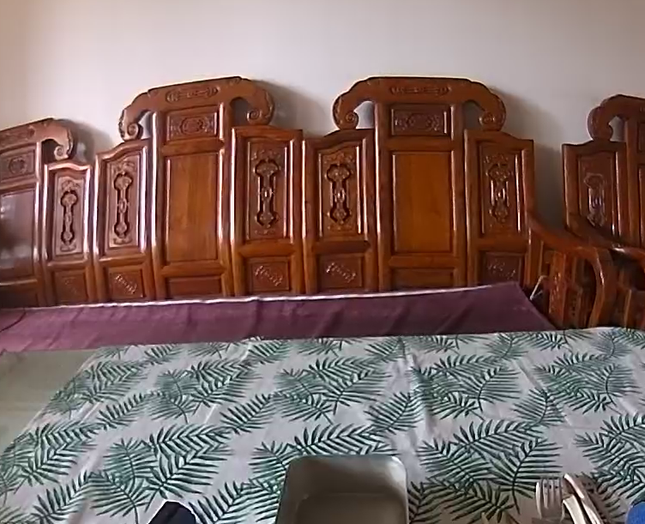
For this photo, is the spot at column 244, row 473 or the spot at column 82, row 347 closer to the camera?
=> spot at column 244, row 473
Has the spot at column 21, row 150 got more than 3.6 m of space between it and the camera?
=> no
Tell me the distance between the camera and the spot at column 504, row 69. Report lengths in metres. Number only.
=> 1.52
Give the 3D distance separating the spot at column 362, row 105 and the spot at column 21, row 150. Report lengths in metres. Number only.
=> 1.20
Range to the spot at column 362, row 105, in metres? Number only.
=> 1.58
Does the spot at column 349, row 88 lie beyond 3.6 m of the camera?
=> no
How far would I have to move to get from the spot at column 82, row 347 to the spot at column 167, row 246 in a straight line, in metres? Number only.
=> 0.46
